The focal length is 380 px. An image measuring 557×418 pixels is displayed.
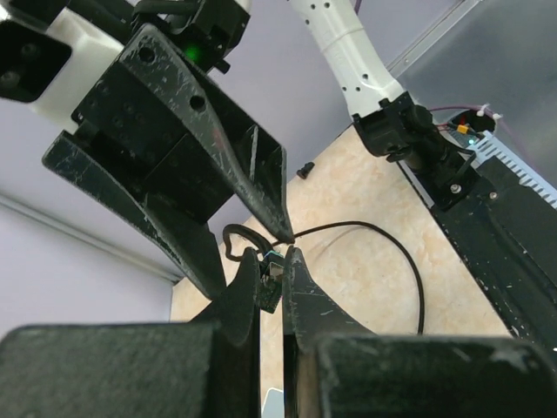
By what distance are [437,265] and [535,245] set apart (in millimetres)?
119

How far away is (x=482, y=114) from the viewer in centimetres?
56.4

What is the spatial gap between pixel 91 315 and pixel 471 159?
0.860 meters

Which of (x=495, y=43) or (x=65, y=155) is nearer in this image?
(x=65, y=155)

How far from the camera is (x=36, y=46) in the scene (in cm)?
17.3

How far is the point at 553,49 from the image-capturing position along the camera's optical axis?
1.754 feet

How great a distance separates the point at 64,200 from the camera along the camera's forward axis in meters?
0.922

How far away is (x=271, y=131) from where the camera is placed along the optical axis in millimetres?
877

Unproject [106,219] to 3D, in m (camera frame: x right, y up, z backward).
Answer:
(-0.449, -0.028, -0.976)

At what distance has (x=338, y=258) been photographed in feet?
2.133

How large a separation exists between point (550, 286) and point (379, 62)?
333 millimetres

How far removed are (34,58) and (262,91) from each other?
0.667 meters

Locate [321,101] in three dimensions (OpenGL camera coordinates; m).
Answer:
(0.097, 0.242, -0.846)

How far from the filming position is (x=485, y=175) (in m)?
0.512

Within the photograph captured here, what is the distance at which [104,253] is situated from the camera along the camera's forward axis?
102.0cm

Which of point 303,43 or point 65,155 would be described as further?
point 303,43
